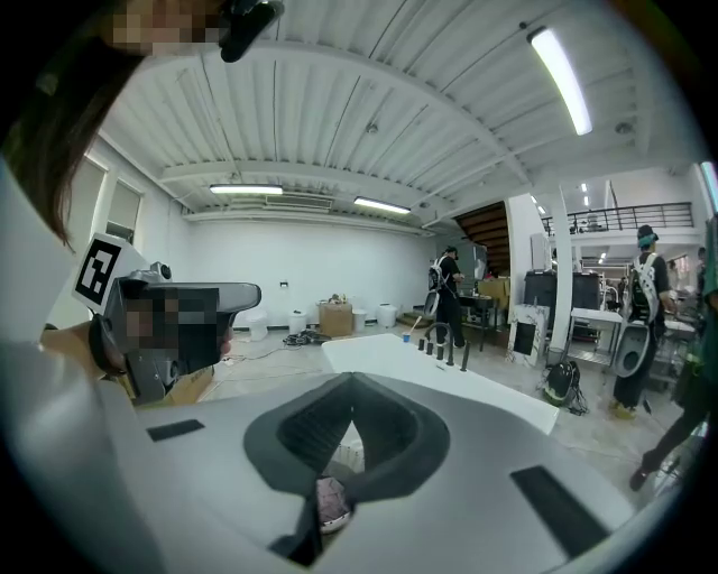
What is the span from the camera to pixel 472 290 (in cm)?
285.4

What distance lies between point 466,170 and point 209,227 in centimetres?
504.7

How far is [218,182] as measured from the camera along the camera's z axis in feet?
6.885

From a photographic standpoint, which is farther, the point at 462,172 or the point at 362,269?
the point at 362,269

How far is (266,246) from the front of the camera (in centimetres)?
340.9

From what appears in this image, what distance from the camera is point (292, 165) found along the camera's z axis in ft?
6.661

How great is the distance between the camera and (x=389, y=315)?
3926 millimetres

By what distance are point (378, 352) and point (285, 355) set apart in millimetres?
1660

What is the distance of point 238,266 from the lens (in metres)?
3.220

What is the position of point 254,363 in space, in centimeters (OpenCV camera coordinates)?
(-134.4, 99.0, 197.3)

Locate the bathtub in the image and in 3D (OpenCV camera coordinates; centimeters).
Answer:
[449,381], at (60.0, 57.8, 90.6)

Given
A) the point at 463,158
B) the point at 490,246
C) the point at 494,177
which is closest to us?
the point at 463,158

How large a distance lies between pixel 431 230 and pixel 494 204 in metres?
1.830

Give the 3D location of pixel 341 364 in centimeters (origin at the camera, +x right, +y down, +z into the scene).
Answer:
(-8.1, 48.3, 103.5)

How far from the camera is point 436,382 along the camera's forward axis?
97.6 centimetres

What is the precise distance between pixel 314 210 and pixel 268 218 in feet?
3.542

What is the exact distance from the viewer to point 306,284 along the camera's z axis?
3748 millimetres

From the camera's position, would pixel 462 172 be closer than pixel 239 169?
No
